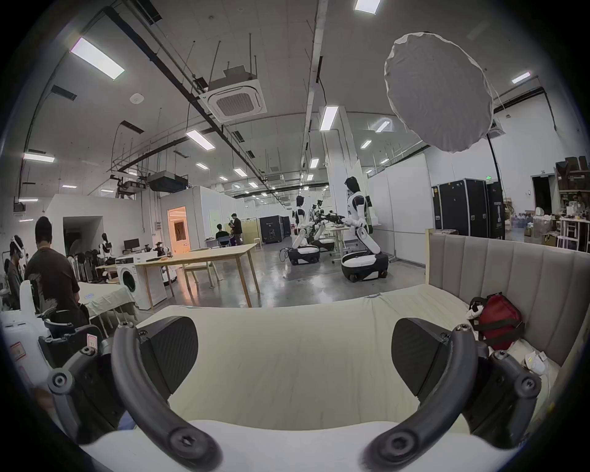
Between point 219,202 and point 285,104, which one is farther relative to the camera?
point 219,202

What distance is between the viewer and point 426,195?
6.857 ft

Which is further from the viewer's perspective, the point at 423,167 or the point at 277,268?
the point at 277,268

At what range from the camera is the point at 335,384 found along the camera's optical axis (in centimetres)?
41.9

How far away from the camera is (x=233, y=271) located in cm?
420.3

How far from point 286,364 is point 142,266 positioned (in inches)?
100.90

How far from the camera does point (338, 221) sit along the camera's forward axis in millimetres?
2343

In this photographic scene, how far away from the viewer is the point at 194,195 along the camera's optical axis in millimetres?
6400

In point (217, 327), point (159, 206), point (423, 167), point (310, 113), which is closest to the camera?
point (217, 327)

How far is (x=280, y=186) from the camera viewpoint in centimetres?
869.3

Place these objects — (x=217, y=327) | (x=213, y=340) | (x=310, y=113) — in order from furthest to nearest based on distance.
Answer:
(x=310, y=113), (x=217, y=327), (x=213, y=340)

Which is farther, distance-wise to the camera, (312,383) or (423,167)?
(423,167)

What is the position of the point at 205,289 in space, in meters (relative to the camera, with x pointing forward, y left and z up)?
(2.898, 1.688, -1.004)

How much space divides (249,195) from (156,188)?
428.0cm

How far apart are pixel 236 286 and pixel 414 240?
3.23m

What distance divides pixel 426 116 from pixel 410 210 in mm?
2035

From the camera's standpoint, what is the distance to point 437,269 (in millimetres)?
853

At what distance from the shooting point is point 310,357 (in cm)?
57.1

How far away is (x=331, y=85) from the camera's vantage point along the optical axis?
147.85 inches

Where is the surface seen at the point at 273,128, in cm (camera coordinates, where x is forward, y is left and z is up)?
(615.8, 86.8, 435.5)

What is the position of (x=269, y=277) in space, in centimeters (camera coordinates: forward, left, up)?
(335.7, 50.3, -80.2)

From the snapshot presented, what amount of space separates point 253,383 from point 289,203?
822.6cm

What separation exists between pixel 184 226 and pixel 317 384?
8164mm
